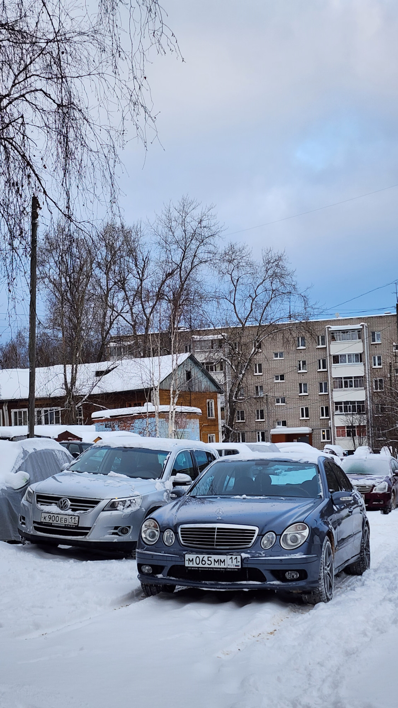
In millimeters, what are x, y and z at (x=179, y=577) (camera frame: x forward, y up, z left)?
(6758, -1999, 173)

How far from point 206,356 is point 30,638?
155 feet

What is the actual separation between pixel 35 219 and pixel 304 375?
70612 mm

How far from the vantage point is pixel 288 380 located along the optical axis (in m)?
76.1

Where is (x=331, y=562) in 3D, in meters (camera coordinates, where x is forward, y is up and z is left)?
(6.94, -1.92, -1.22)

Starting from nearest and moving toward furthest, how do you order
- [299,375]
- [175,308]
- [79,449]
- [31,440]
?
[31,440]
[79,449]
[175,308]
[299,375]

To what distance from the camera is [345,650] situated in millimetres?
4789

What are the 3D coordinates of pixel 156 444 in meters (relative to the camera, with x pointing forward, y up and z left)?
(11.39, -1.37, 0.64)

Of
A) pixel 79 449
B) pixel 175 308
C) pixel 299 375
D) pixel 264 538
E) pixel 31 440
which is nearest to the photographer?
pixel 264 538

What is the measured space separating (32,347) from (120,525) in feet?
37.7

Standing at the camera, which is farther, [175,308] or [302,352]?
[302,352]

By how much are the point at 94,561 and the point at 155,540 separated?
253 cm

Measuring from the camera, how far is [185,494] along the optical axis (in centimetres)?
816

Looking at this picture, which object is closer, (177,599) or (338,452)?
(177,599)

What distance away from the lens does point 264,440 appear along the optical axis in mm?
74250

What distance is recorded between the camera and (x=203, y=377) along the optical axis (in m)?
54.2

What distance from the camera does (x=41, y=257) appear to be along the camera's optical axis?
695 centimetres

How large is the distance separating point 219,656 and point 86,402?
39.5 meters

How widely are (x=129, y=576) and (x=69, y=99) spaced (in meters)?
4.96

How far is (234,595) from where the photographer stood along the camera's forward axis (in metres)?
7.13

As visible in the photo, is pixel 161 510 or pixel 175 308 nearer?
pixel 161 510

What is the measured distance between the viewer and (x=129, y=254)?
149 feet

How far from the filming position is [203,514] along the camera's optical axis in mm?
6977
